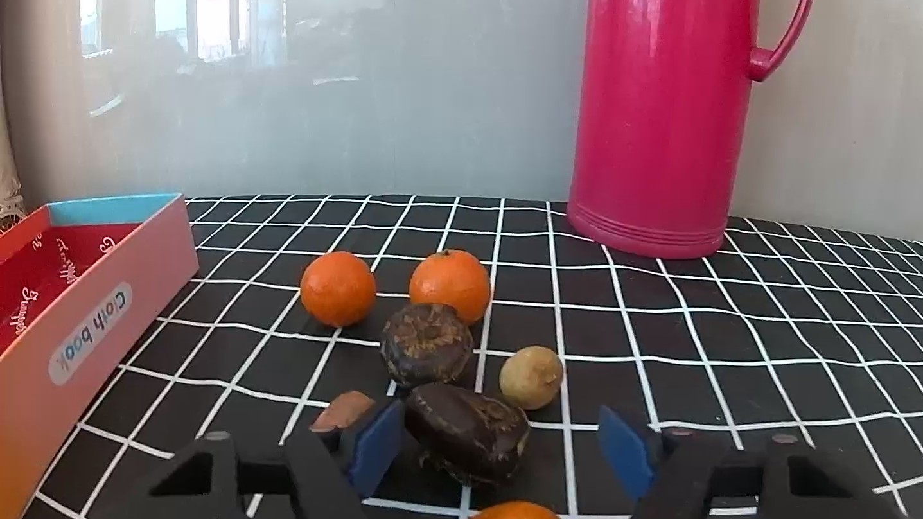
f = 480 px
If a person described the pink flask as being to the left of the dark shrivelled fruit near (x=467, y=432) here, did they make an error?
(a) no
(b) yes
b
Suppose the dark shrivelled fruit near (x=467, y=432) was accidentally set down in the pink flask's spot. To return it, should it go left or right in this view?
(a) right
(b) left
b
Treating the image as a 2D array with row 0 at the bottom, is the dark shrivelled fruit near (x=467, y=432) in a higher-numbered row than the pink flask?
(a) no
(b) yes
a
